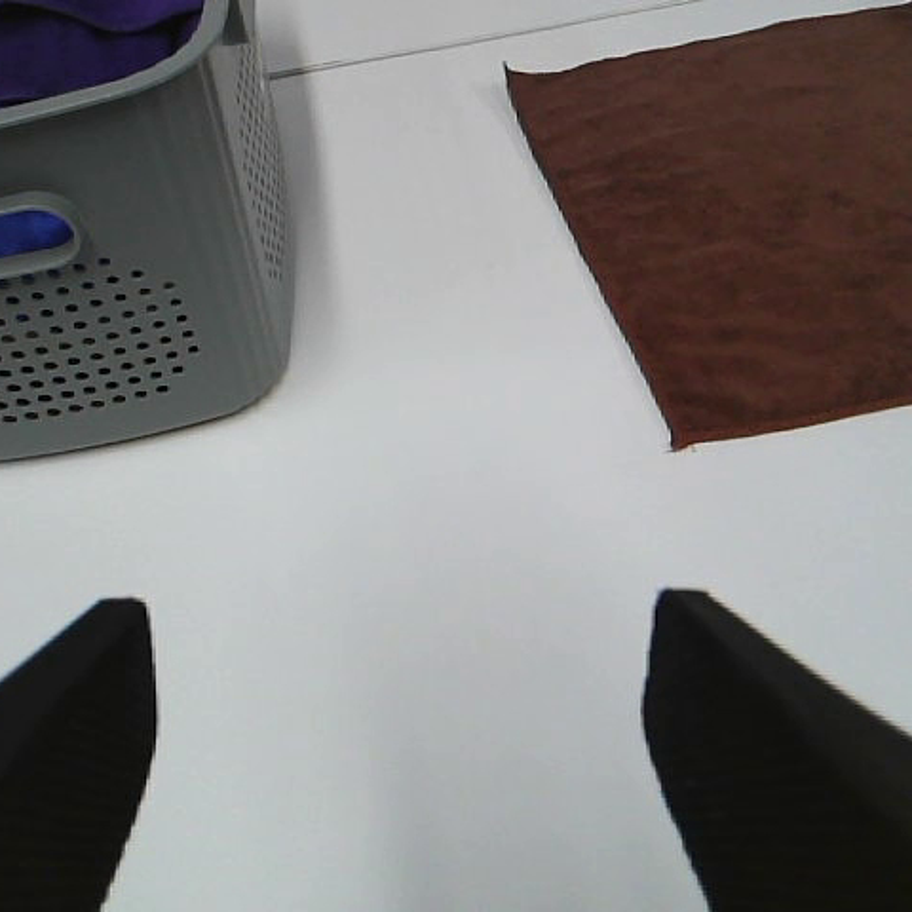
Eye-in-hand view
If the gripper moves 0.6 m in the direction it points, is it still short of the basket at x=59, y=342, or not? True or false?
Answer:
false
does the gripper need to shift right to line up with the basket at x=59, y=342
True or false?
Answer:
false
